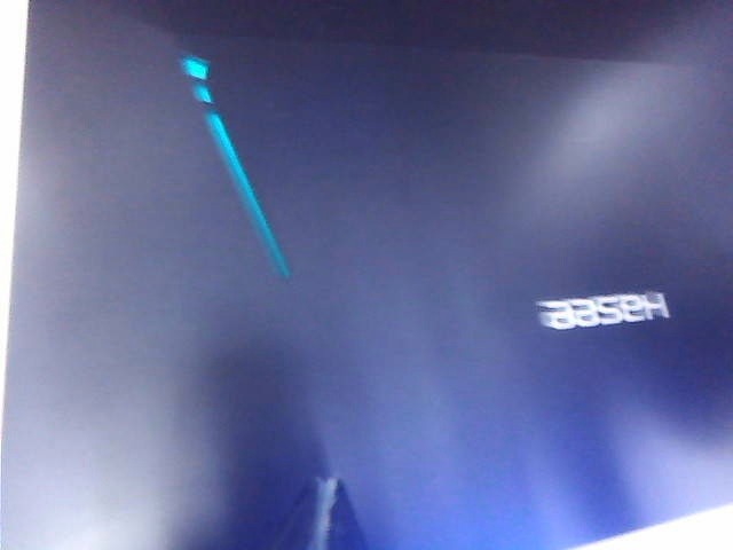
[request] what is distance between the spot at pixel 565,47 and the spot at pixel 417,75
In mm, please.
[reply] 73
[request] Let me know the depth of the spot at pixel 417,75. In mm, please.
[reply] 194
[request] For the log: distance between the spot at pixel 123,204 and the spot at pixel 352,253 (mm)?
[reply] 68
[request] Kindly provide the distance between the spot at pixel 290,352 and the spot at pixel 545,385. In mm, please.
[reply] 82
